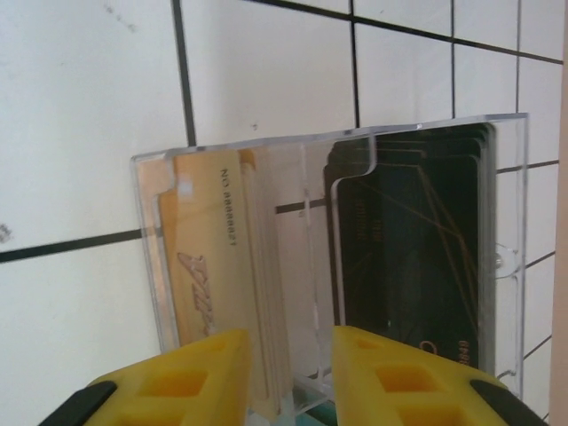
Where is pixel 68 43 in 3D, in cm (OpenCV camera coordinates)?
(-7.6, -6.2, 12.3)

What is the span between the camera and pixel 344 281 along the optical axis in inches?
5.08

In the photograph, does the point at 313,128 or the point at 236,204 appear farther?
the point at 313,128

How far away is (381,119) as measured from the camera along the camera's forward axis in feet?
0.701

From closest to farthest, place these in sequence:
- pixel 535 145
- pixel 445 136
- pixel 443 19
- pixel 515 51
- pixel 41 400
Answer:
pixel 445 136 → pixel 41 400 → pixel 443 19 → pixel 515 51 → pixel 535 145

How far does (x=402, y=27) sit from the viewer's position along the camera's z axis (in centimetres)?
21.7

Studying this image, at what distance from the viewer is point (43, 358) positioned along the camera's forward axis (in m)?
0.127

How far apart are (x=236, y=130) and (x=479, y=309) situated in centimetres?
11.9

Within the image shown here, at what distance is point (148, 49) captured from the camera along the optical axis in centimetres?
13.8

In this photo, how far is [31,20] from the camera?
117mm

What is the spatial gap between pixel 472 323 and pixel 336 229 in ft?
0.168

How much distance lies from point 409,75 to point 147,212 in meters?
0.183

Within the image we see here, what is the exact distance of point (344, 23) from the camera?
0.192m

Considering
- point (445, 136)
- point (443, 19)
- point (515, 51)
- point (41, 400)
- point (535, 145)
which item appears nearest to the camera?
point (445, 136)

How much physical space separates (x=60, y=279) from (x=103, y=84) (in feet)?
0.242

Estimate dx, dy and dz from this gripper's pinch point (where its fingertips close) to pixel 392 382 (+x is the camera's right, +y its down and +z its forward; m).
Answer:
(0.020, 0.000, -0.022)

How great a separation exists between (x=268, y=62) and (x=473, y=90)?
0.185 metres

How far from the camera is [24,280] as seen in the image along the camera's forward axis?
122mm

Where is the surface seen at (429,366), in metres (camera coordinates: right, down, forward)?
(0.029, 0.029, 0.068)

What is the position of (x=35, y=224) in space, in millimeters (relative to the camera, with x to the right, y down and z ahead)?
(-87, 3, 122)

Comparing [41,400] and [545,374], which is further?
[545,374]

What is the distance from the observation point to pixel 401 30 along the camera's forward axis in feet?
0.713

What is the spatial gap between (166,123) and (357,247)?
0.091 m

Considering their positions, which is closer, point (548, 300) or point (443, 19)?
point (443, 19)

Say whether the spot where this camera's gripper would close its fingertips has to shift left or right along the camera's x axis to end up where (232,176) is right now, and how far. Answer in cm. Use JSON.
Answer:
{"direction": "left", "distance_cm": 1.8}

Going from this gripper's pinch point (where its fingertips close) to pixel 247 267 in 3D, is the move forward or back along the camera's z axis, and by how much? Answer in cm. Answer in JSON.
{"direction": "forward", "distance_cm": 1.9}

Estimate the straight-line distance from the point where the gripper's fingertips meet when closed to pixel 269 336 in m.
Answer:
0.022
